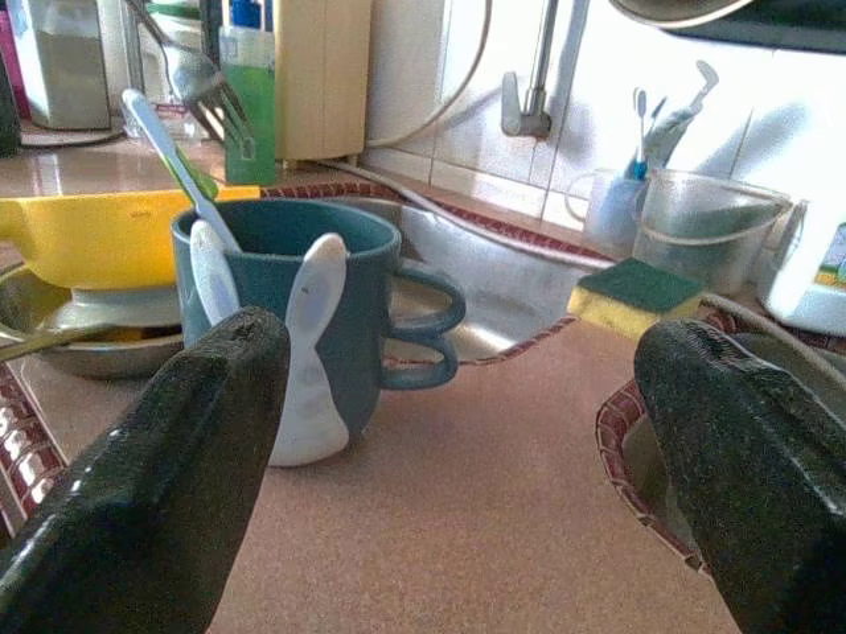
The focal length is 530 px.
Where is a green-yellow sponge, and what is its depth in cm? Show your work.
Position in the image: (624, 297)
Edge pixels: (582, 280), (682, 316)
Span in pixels = √((682 − 582)² + (316 − 280)²) = 106 px
Physical span ≈ 7.3 cm
Depth = focal length × physical span / span in pixels = 530 × 7.3 / 106 = 36.5 cm
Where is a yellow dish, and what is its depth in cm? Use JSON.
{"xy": [89, 241], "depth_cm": 24.9}
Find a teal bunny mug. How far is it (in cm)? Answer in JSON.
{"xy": [262, 280], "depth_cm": 16.7}
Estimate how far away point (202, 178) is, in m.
0.222
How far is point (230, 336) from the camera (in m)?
0.084
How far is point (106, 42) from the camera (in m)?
0.883
